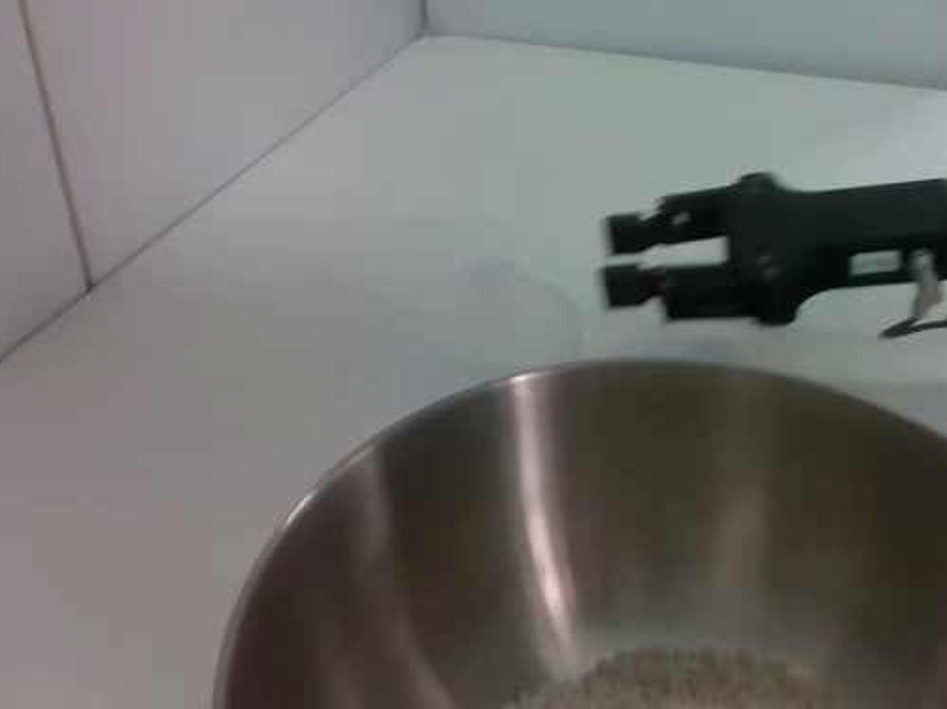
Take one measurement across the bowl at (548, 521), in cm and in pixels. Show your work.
True span ≈ 9.2 cm
Edge pixels: (695, 364), (695, 645)
Apparent span = 645 − 364 = 281 px
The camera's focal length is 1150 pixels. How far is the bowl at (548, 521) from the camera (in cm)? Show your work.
Distance from the camera = focal length × true span / apparent span = 1150 × 9.2 / 281 = 37.7 cm
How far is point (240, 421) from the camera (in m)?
0.486
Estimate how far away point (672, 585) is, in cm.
38.5
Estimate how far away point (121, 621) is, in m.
0.394
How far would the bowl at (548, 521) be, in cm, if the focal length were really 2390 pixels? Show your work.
Distance from the camera = focal length × true span / apparent span = 2390 × 9.2 / 281 = 78.2 cm
